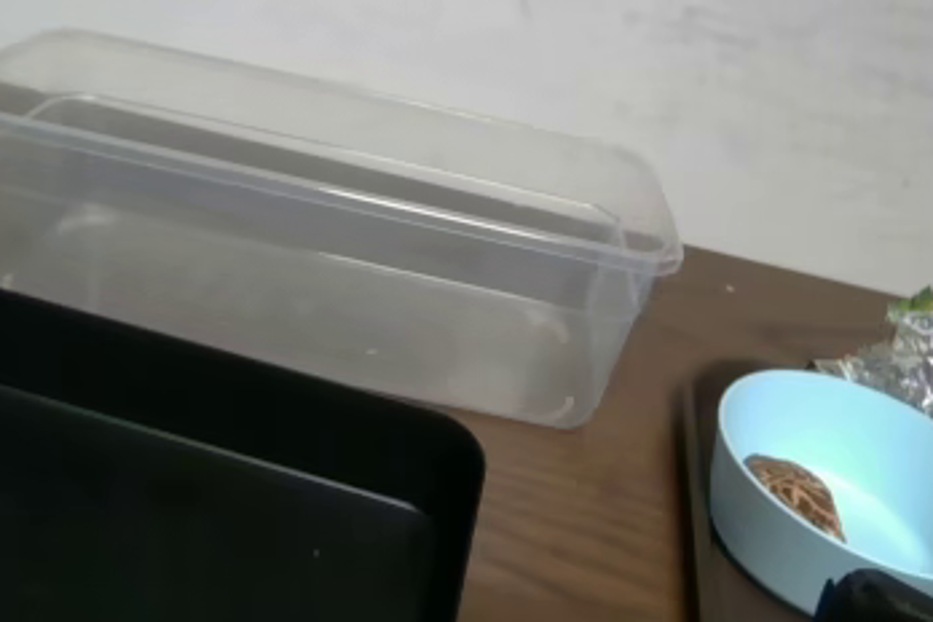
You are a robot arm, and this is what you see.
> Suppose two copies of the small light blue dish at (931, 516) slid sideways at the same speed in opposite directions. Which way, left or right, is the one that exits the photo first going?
right
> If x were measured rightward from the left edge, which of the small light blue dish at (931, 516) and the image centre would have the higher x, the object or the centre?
the object
